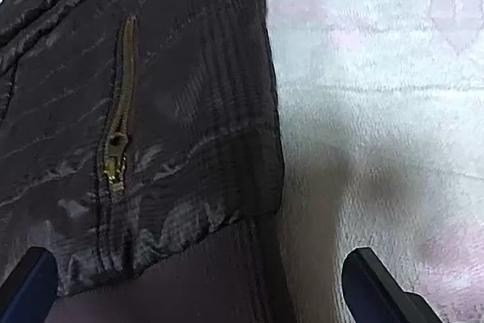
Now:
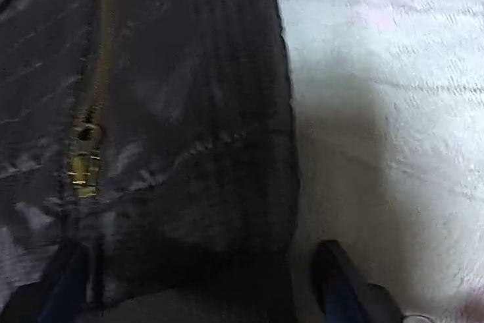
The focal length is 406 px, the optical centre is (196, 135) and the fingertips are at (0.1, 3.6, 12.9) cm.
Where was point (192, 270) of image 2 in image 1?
[200, 233]
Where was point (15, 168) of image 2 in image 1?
[55, 174]
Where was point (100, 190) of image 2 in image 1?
[127, 184]
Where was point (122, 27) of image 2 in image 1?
[142, 57]
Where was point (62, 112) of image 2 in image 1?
[95, 127]
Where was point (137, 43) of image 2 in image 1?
[156, 69]
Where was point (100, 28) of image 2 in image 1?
[123, 58]
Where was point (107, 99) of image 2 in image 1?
[132, 114]
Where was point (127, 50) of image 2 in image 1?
[148, 75]
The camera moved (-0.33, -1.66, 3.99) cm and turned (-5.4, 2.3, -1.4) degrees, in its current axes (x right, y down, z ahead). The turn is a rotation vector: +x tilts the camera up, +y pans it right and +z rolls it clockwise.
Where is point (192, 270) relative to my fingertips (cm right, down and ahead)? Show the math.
Same point in image 1: (200, 233)
Lens distortion: small
Corrected for the turn = (200, 233) rotated by (5.4, -2.3, 1.4) degrees = (182, 193)
Shift in y = 193 − 270 = -77 px
Pixels from centre = 193 − 135 = 58 px
Depth = (focal length × move down − pixels from centre × move ahead) ÷ shift = (406 × (-1.66) − 58 × 3.99) ÷ (-77) = (-673.96 − 231.42) ÷ (-77) = -905.38 ÷ (-77) = 11.8 cm
Right of the camera ≈ -0.1 cm
Down from the camera ≈ 4.1 cm
Offset = (right, down, depth) − fingertips = (-0.1, 4.1, 11.8) − (0.1, 3.6, 12.9) = (-0.2, 0.5, -1.1) cm
Would the fingertips close on that exact spot? yes
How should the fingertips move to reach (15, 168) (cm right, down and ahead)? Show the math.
Same point in image 1: (55, 174)
Lens distortion: large, but it has little effect on this depth
Corrected for the turn = (55, 174) rotated by (5.4, -2.3, 1.4) degrees = (37, 132)
Shift in y = 132 − 168 = -36 px
Pixels from centre = 132 − 135 = -3 px
Depth = (focal length × move down − pixels from centre × move ahead) ÷ shift = (406 × (-1.66) − (-3) × 3.99) ÷ (-36) = (-673.96 − (-11.97)) ÷ (-36) = -661.99 ÷ (-36) = 18.4 cm
Right of the camera ≈ -8.8 cm
Down from the camera ≈ 1.6 cm
Offset = (right, down, depth) − fingertips = (-8.8, 1.6, 18.4) − (0.1, 3.6, 12.9) = (-8.9, -2.0, 5.5) cm
Would the fingertips close on that exact spot? no
